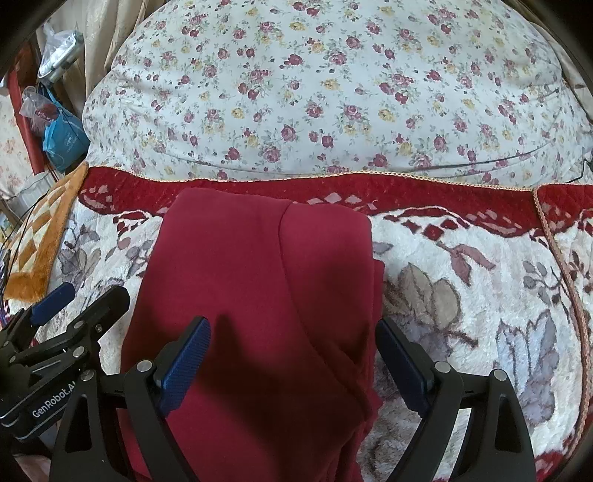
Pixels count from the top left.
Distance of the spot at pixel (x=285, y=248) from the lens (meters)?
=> 0.157 m
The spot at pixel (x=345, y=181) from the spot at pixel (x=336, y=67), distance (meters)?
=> 0.212 m
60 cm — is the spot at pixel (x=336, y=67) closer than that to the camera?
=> yes
